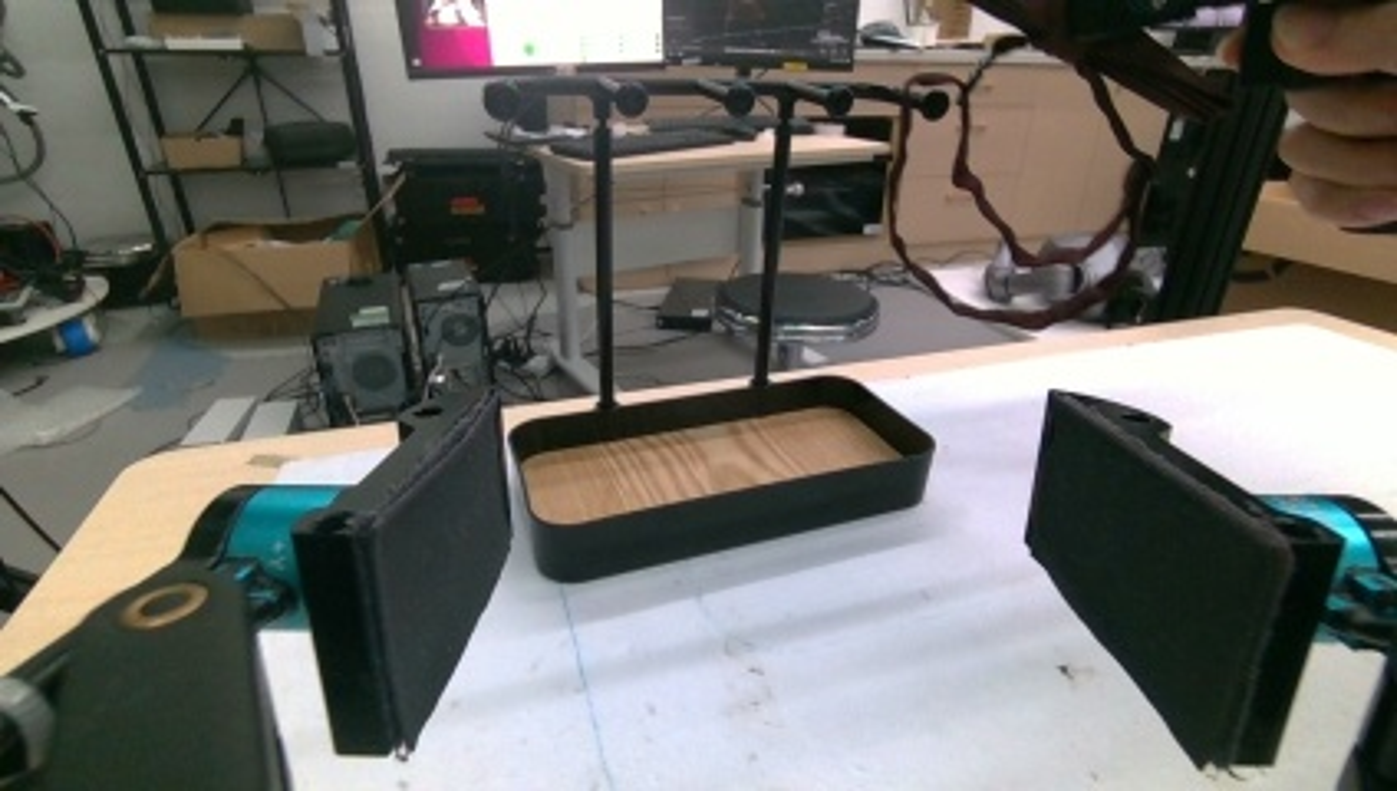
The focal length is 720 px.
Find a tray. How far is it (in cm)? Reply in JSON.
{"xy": [726, 509], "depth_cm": 32.3}
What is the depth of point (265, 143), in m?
2.558
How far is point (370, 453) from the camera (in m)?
0.415
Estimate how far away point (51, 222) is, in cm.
254.3
